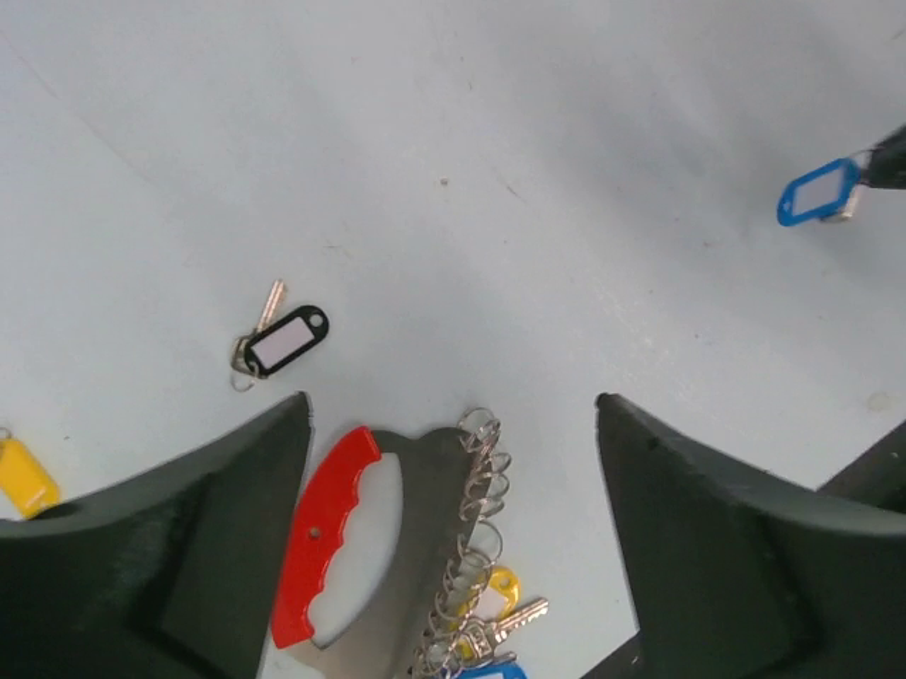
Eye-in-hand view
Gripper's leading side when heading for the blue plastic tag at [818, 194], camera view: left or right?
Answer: right
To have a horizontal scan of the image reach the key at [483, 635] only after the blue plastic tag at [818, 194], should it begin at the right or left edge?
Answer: right
